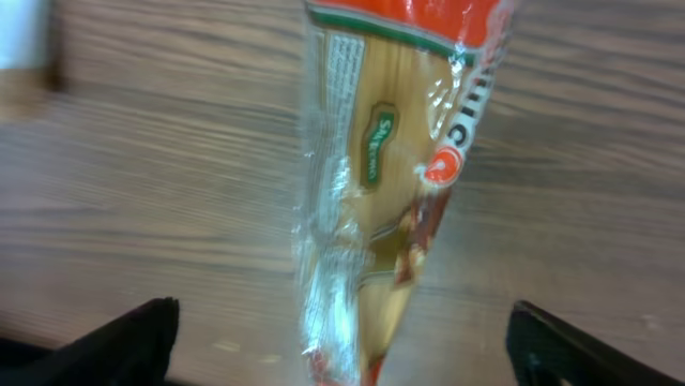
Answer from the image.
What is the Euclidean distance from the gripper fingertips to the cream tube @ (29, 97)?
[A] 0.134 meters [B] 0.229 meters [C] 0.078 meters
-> [B] 0.229 meters
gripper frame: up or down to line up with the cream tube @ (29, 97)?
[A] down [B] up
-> [B] up
